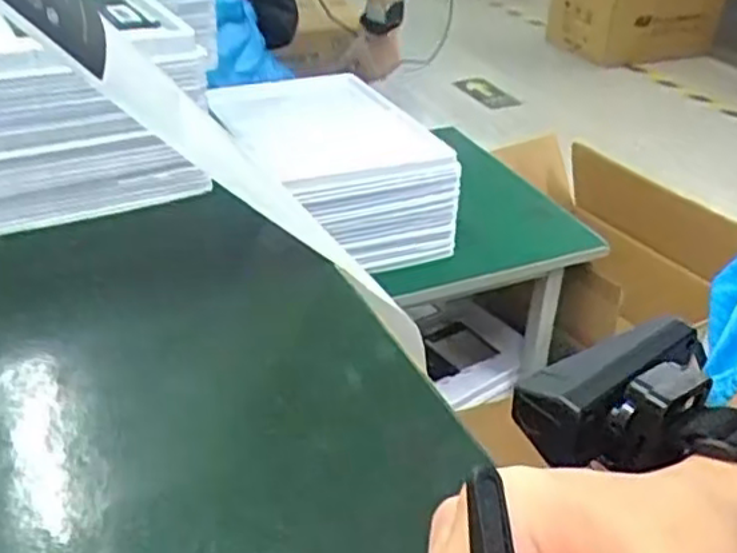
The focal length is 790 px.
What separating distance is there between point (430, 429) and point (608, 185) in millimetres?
1032

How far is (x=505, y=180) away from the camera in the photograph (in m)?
0.942

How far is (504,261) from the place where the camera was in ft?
3.108

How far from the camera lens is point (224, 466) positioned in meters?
0.350

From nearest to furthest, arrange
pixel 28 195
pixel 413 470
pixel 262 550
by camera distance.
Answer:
pixel 262 550 < pixel 413 470 < pixel 28 195

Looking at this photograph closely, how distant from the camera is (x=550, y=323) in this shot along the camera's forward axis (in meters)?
1.068

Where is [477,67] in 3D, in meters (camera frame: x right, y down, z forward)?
(0.359, -0.690, 2.607)

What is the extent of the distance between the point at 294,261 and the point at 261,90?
62.8 centimetres

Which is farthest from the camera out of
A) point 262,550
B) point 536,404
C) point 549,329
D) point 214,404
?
point 549,329

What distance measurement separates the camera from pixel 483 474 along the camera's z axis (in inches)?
7.76

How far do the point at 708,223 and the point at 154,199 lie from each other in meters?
1.177

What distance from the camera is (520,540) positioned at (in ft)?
0.650

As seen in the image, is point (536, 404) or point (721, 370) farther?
point (721, 370)

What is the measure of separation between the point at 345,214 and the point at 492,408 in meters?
0.334

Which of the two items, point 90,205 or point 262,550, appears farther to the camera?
point 90,205

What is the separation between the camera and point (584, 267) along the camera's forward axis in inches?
38.25

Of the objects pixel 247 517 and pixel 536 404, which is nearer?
pixel 536 404

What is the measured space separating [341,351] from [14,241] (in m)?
0.234

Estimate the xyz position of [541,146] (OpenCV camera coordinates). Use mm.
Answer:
(295, -222, 1348)

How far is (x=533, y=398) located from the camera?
276mm

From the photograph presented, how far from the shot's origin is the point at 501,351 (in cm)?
110.3

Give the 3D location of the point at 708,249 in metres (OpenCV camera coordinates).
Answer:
(0.616, -0.050, 1.431)

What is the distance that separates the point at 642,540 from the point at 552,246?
0.793 meters
